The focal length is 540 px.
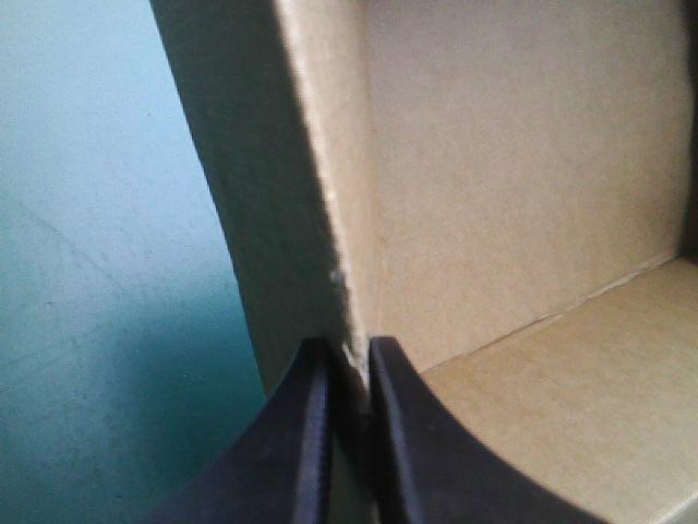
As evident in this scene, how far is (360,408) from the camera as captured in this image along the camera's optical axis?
109 millimetres

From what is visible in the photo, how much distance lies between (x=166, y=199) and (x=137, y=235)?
32 millimetres

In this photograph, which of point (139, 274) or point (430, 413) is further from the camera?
point (139, 274)

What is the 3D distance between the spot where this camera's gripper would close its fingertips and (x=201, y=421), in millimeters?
256

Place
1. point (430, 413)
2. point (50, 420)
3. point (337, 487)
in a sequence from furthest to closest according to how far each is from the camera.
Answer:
point (50, 420) > point (337, 487) > point (430, 413)

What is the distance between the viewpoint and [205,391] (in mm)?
350

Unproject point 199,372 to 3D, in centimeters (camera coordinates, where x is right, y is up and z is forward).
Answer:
(-9.4, -9.0, 35.2)

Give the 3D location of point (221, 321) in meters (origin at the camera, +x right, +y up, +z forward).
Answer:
(-0.084, -0.059, 0.368)

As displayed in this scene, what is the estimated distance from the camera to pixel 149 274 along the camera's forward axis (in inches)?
14.16

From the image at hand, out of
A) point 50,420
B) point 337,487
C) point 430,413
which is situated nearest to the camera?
point 430,413

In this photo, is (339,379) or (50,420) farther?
(50,420)

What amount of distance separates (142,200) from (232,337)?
0.370 ft

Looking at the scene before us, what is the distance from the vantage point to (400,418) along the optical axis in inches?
3.26

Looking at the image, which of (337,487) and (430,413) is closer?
(430,413)

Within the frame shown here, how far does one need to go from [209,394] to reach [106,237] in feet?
0.404

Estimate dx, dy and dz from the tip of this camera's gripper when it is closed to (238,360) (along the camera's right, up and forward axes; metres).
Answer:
(-0.073, -0.053, 0.245)

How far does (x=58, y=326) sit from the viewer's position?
32.9 centimetres

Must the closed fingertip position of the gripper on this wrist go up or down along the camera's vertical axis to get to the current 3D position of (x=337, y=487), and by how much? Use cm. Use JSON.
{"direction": "down", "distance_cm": 2.6}

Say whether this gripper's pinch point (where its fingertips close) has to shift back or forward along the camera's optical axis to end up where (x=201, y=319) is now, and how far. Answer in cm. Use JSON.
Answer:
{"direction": "forward", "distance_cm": 24.3}

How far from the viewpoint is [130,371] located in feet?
1.105

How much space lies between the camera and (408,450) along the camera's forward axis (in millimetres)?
74

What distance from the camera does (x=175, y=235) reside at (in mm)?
373

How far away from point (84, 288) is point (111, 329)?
0.031 metres

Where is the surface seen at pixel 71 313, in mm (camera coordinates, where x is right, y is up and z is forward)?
(-168, -48, 334)

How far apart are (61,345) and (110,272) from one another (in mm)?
52

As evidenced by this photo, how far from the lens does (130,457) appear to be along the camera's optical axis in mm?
322

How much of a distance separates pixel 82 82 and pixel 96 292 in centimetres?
14.9
